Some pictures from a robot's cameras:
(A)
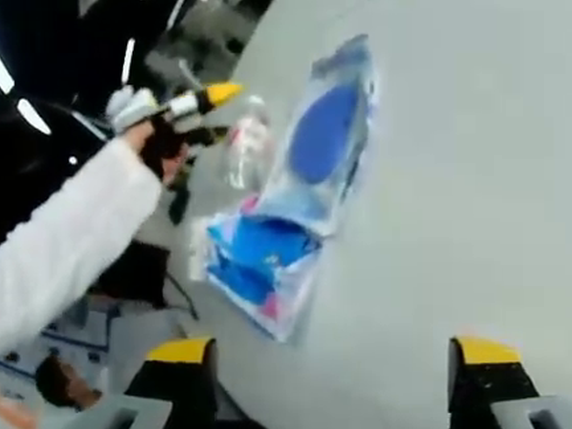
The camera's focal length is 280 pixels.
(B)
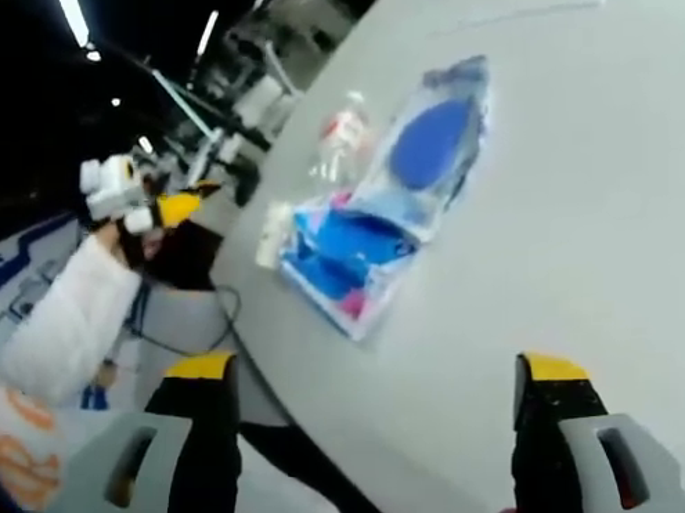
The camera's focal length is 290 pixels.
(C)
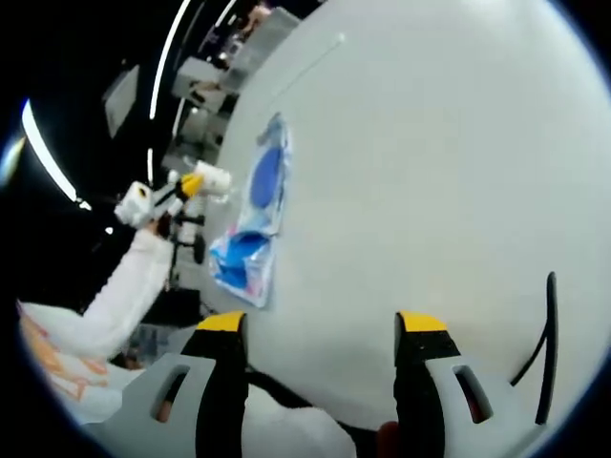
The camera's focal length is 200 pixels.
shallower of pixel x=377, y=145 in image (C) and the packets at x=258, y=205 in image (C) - Pixel x=377, y=145 in image (C).
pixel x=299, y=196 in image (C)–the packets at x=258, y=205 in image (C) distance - 9.4 cm.
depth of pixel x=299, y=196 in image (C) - 25.4 cm.
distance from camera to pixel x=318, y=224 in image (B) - 30.2 cm.
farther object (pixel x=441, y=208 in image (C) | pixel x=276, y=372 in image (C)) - Pixel x=276, y=372 in image (C).
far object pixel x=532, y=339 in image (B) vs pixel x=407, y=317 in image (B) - Pixel x=407, y=317 in image (B).
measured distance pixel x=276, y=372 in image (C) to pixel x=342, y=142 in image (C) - 31.0 cm.
